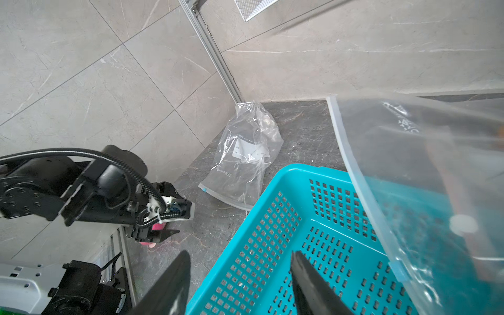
Question: How far do the fingertips need to slide left or right to match up with the teal basket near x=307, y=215? A rough figure will do.
Answer: Right 12 cm.

Question: Tell me how much farther the gripper must advance to line up with the teal basket. A rough figure will do.
Answer: 19 cm.

